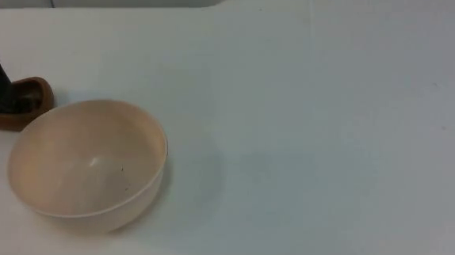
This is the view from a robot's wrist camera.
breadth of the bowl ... 14.4 cm.
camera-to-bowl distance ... 40.6 cm.
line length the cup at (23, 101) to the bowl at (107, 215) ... 24.2 cm.
